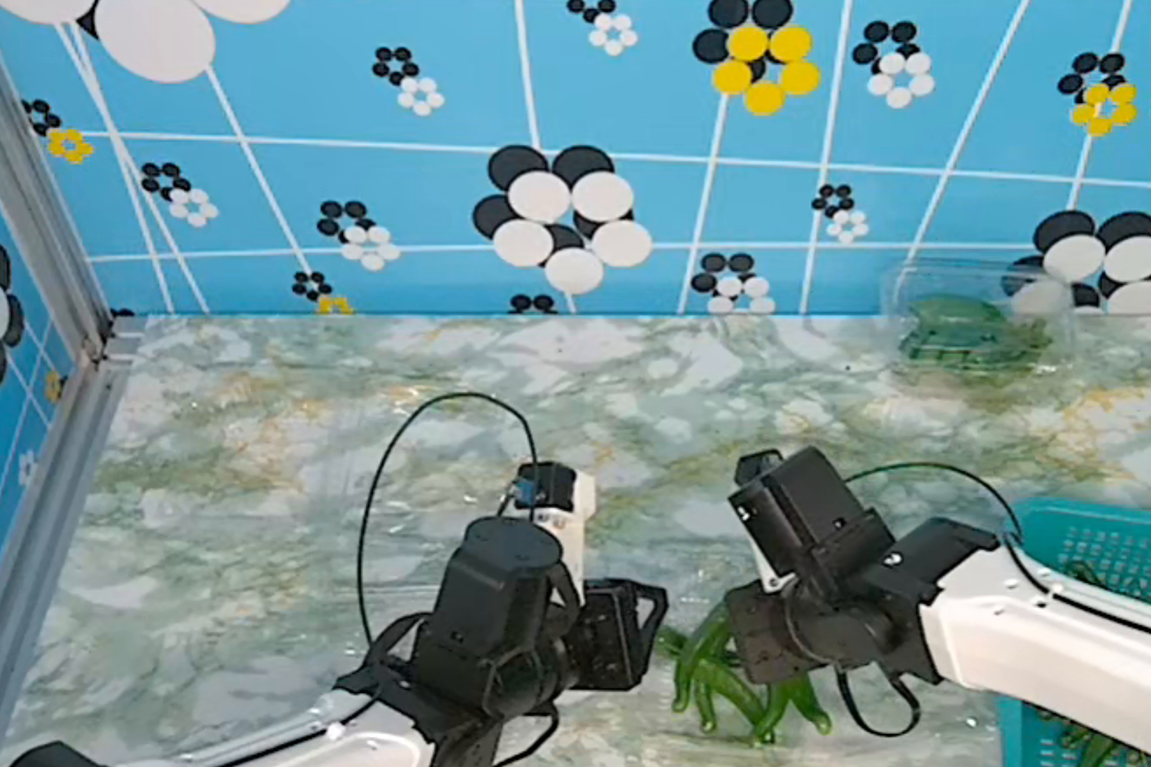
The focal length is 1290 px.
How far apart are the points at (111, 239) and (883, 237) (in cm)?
71.6
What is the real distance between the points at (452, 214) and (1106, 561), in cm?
63.2
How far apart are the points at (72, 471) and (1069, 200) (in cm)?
92.7
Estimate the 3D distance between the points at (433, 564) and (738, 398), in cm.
31.9
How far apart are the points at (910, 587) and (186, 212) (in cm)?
79.8
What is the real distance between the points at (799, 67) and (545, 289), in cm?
33.0
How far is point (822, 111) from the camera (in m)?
1.09
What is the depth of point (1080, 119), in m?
1.10
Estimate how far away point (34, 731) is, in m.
0.97
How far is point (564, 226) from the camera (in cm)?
119.1
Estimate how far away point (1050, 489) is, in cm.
111.5
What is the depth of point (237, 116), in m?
1.10
